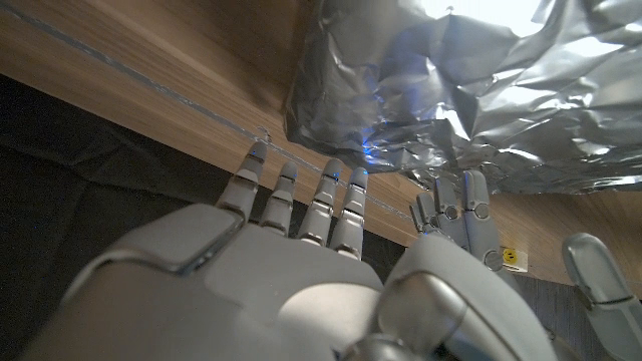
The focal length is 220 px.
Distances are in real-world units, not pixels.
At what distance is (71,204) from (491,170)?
1.882ft

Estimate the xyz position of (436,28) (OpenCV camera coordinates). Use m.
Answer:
(0.045, -0.059, 0.089)

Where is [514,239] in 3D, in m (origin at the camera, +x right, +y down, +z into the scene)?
(0.281, 0.070, 0.332)

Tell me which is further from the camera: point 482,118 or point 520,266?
point 520,266

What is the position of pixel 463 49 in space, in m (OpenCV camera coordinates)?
(0.059, -0.054, 0.094)

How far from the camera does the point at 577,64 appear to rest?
0.09 meters

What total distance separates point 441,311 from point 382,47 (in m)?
0.10

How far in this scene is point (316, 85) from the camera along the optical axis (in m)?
0.13

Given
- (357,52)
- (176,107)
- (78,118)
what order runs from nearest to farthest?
(357,52) < (176,107) < (78,118)

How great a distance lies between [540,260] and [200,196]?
25.76 inches

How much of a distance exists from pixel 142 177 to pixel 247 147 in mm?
251

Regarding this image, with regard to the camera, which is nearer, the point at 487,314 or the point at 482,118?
the point at 487,314

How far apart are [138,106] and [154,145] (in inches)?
6.41

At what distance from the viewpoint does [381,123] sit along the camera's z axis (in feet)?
0.48

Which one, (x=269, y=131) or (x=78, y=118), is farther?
(x=78, y=118)

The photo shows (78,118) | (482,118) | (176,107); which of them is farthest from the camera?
(78,118)

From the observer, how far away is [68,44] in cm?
19.7

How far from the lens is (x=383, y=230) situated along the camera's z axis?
1.989 feet

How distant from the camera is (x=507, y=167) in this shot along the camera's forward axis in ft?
0.55

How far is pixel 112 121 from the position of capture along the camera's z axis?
390mm

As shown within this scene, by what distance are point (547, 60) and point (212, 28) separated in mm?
168

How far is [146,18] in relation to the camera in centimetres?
14.0

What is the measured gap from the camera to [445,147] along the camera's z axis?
159 mm
